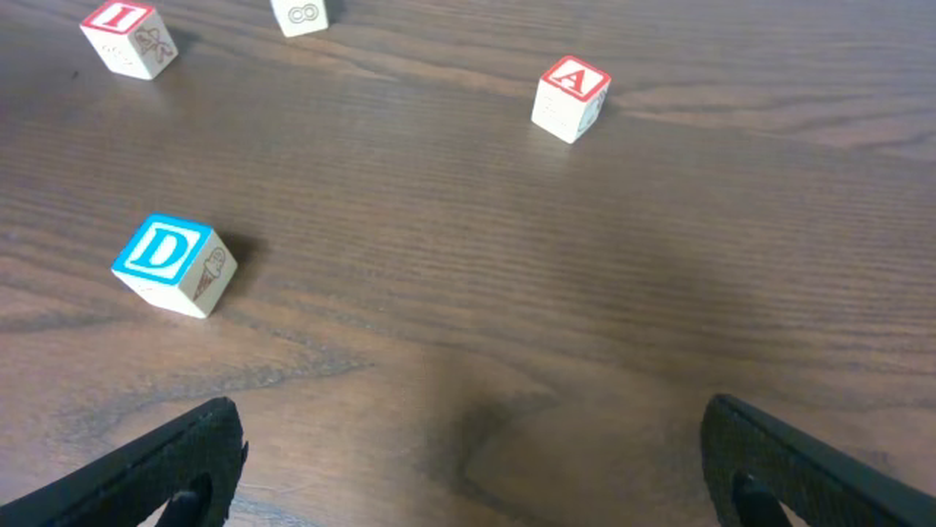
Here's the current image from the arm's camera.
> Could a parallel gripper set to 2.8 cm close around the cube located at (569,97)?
No
